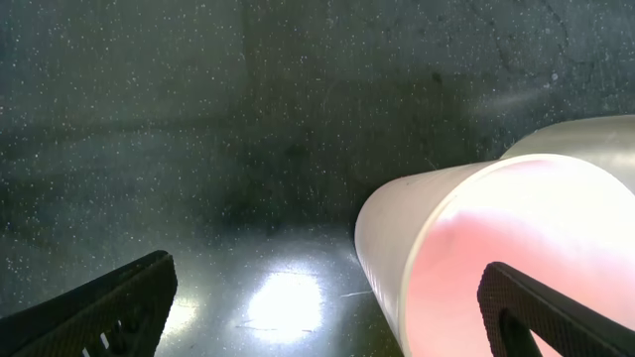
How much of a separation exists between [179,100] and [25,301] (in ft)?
0.369

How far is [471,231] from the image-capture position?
160mm

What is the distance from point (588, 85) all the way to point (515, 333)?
0.180 meters

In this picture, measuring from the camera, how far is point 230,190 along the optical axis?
0.506ft

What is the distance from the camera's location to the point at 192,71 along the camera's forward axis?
0.489 ft

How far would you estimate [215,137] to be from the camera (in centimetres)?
15.2

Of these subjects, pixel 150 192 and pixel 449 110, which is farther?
pixel 449 110

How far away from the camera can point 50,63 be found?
13.9 centimetres

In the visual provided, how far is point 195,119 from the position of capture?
0.493 feet

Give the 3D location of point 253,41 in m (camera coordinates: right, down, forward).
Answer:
(-0.028, -0.066, 0.153)

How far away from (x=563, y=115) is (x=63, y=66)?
26.0cm

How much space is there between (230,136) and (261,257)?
6.1cm

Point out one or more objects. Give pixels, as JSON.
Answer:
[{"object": "pink cup", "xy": [496, 249]}]

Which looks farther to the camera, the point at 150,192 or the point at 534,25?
the point at 534,25

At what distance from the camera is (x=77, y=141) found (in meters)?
0.142

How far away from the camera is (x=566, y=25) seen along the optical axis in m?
0.182

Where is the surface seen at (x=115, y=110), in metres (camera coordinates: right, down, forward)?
(-0.089, -0.031, 0.144)
